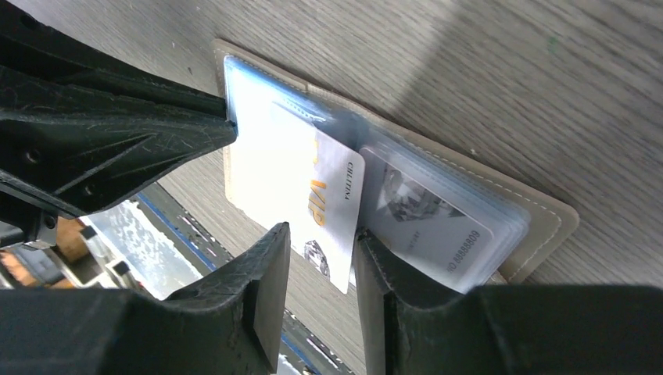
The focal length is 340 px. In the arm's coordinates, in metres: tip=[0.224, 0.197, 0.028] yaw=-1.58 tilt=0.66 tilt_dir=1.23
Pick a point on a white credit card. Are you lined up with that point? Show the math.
White credit card: pixel (332, 187)
Where the gripper would land if lowered vertically: (329, 224)
Error right in the picture: about 0.001 m
Error up in the picture: about 0.021 m
Picture right, in the arm's axes = (cos(yaw), sin(yaw)) = (cos(-1.58), sin(-1.58)) = (-0.009, -1.000)
Picture up, in the arm's axes = (-sin(yaw), cos(yaw)) = (1.000, -0.009)
Move = error right * picture right + error up * picture up = 0.001 * (-0.009, -1.000) + 0.021 * (1.000, -0.009) = (0.021, -0.001) m
Goal = tip + move = (0.224, 0.197) + (0.021, -0.001) = (0.245, 0.196) m
Distance to move = sqrt(0.021^2 + (-0.001)^2) = 0.021 m
Lined up (within 0.02 m)? 0.021 >= 0.02, so no
